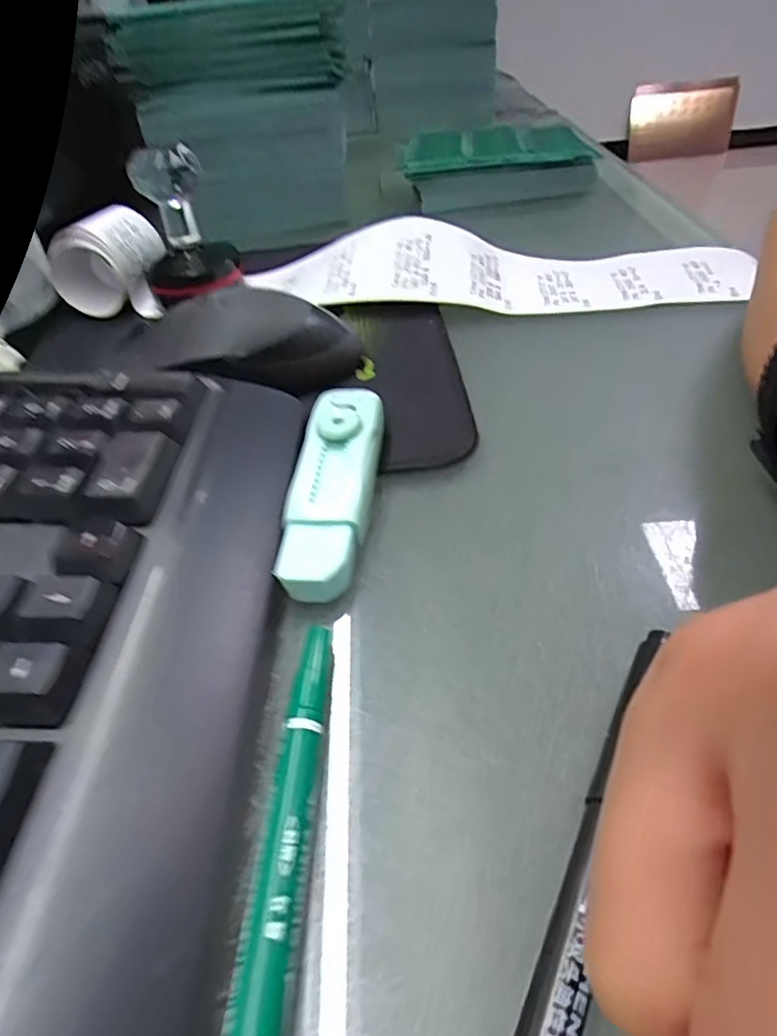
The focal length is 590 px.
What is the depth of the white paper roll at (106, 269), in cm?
33.8
